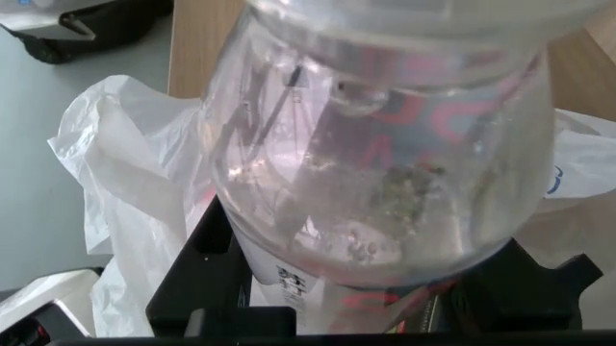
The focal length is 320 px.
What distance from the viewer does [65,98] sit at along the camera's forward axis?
3.650ft

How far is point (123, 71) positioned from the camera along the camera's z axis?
1147 mm
